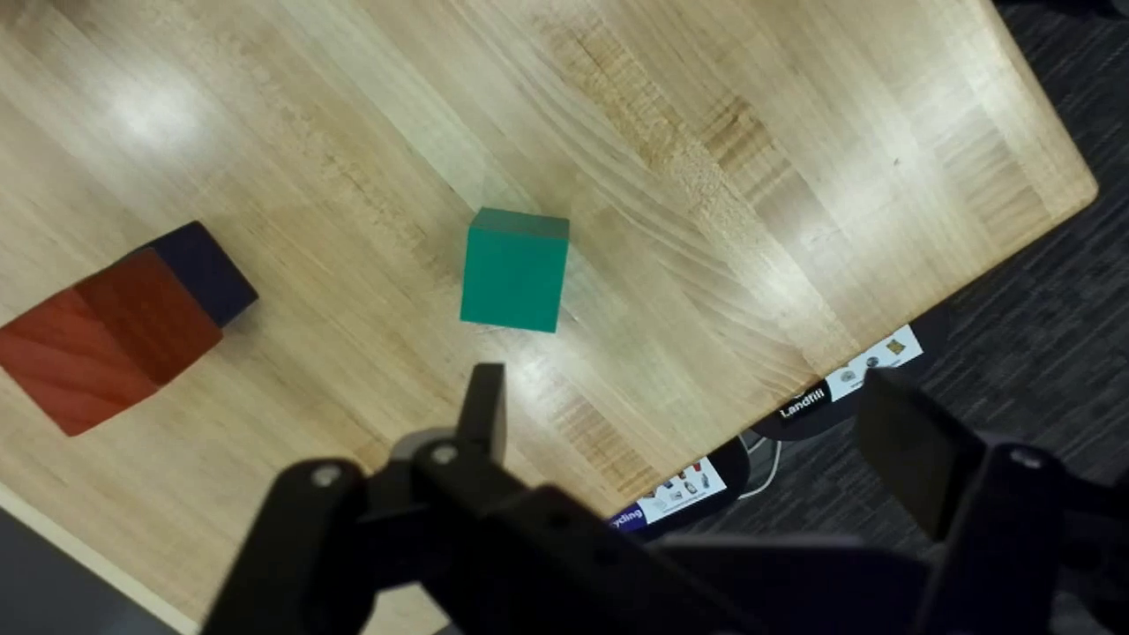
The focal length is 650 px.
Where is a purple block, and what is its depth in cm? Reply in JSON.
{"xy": [207, 270], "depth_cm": 31.5}
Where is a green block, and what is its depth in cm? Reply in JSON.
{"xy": [514, 273], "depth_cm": 28.2}
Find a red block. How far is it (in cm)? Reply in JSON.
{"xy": [97, 345], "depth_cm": 24.3}
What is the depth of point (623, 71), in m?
0.292
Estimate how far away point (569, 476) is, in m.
0.377
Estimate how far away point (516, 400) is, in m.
0.360
